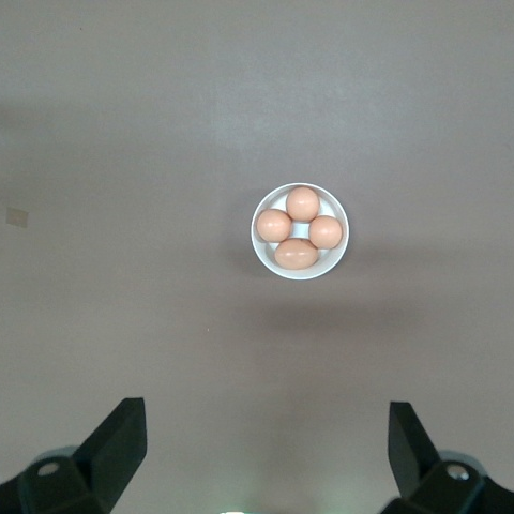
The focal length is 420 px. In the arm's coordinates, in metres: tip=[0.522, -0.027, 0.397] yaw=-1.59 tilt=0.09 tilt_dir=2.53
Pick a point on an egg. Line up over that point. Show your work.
Egg: pixel (297, 254)
Going straight down, the gripper lands at: (300, 253)
Error right in the image ≈ -0.004 m
Error up in the image ≈ -0.001 m
Image right, in the arm's axes = (cos(yaw), sin(yaw)) = (cos(-1.59), sin(-1.59)) = (-0.019, -1.000)
Image up, in the arm's axes = (-sin(yaw), cos(yaw)) = (1.000, -0.019)
Move = error right × image right + error up × image up = -0.004 × (-0.019, -1.000) + (-0.001) × (1.000, -0.019) = (-0.001, 0.004) m
Goal = tip + move = (0.522, -0.027) + (-0.001, 0.004) = (0.521, -0.023) m
Distance to move = √((-0.001)² + 0.004²) = 0.004 m
Lined up before moving (within 0.02 m)? 0.004 < 0.02, so yes
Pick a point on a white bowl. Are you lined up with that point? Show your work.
White bowl: pixel (275, 200)
Going straight down, the gripper lands at: (300, 253)
Error right in the image ≈ -0.031 m
Error up in the image ≈ 0.063 m
Image right, in the arm's axes = (cos(yaw), sin(yaw)) = (cos(-1.59), sin(-1.59)) = (-0.019, -1.000)
Image up, in the arm's axes = (-sin(yaw), cos(yaw)) = (1.000, -0.019)
Move = error right × image right + error up × image up = -0.031 × (-0.019, -1.000) + 0.063 × (1.000, -0.019) = (0.064, 0.030) m
Goal = tip + move = (0.522, -0.027) + (0.064, 0.030) = (0.586, 0.003) m
Distance to move = √(0.064² + 0.030²) = 0.071 m
Lined up (within 0.02 m)? 0.071 ≥ 0.02, so no
